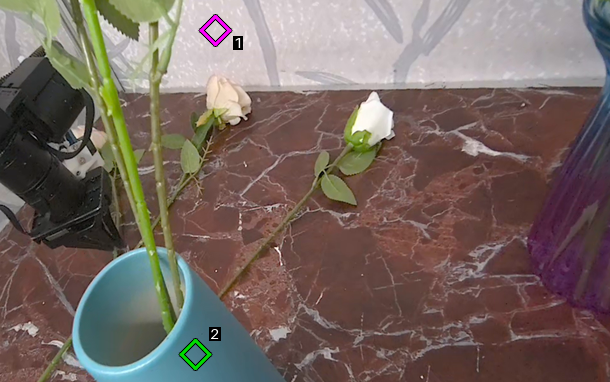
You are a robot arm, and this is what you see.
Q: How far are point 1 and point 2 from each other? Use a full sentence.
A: A straight line from point 1 to point 2 would be 24.8 inches long.
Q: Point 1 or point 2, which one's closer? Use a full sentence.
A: Depth-wise, of point 2 and point 1, the nearer is point 2.
